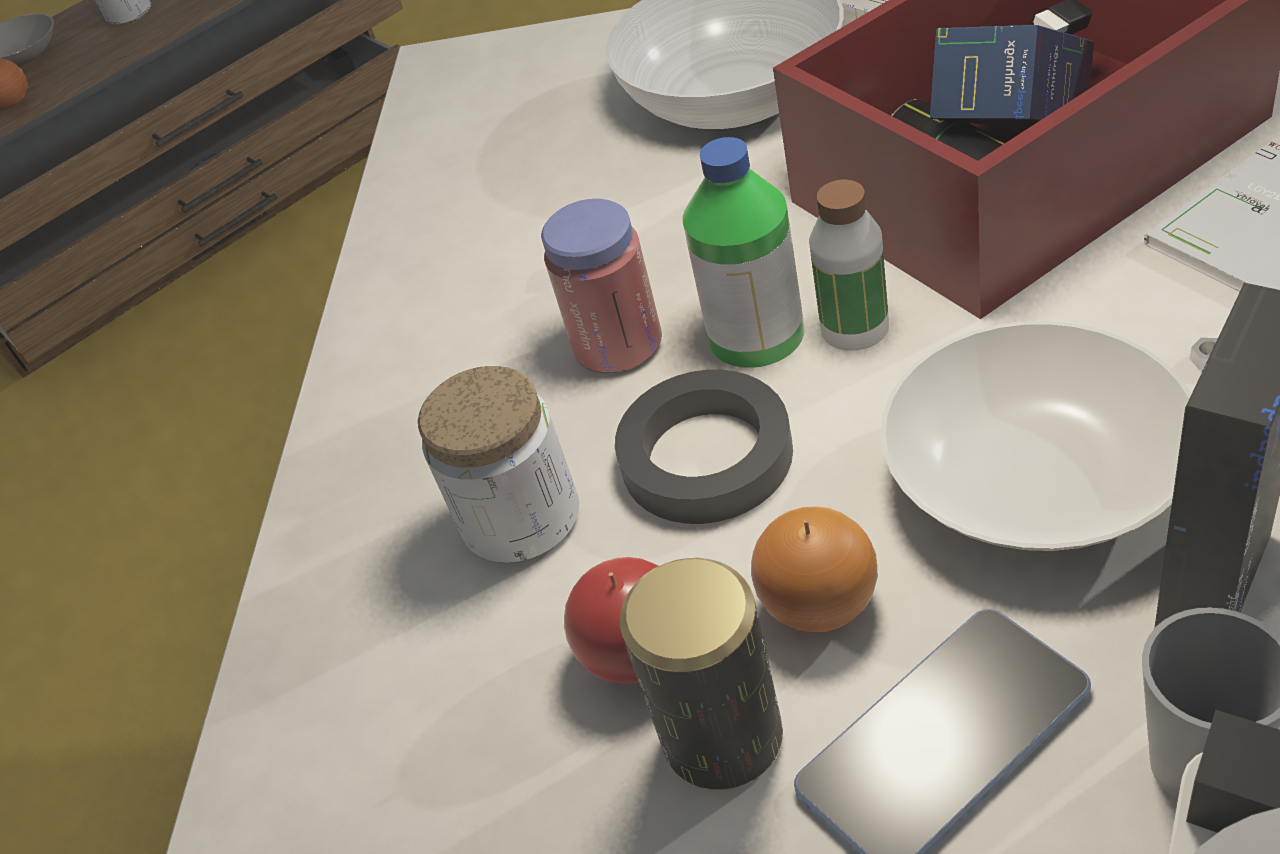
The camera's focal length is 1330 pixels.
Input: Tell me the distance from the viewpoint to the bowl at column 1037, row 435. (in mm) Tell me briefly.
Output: The camera is 822 mm from the bowl at column 1037, row 435.
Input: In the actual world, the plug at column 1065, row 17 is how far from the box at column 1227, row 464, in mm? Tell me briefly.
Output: I get 502 mm.
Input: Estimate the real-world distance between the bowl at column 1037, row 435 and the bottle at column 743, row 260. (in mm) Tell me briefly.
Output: My estimate is 213 mm.
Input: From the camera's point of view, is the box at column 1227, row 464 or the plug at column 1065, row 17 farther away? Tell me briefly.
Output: The plug, I'd say.
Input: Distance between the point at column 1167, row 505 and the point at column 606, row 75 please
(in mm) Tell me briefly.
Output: roughly 691 mm
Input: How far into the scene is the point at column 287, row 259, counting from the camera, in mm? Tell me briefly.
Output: About 2536 mm.
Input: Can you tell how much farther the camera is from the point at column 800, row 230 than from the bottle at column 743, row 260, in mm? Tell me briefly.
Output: About 160 mm further away.
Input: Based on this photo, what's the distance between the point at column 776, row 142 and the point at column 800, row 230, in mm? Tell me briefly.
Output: It comes to 120 mm.
